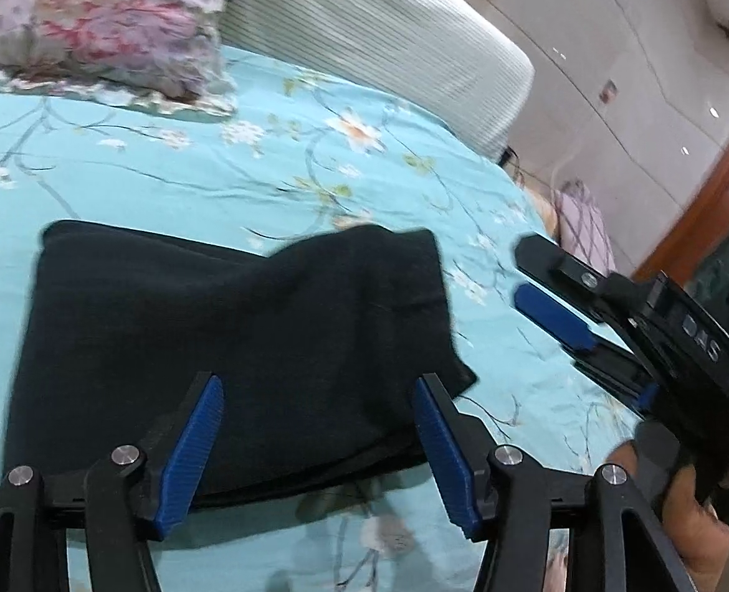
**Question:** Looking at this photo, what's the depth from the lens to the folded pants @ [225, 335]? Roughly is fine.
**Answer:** ~162 mm

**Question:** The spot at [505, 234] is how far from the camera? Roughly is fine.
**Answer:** ~603 mm

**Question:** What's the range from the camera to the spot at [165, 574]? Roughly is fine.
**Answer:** ~127 mm

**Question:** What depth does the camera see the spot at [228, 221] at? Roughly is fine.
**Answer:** ~315 mm

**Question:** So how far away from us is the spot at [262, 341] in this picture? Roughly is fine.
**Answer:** ~168 mm

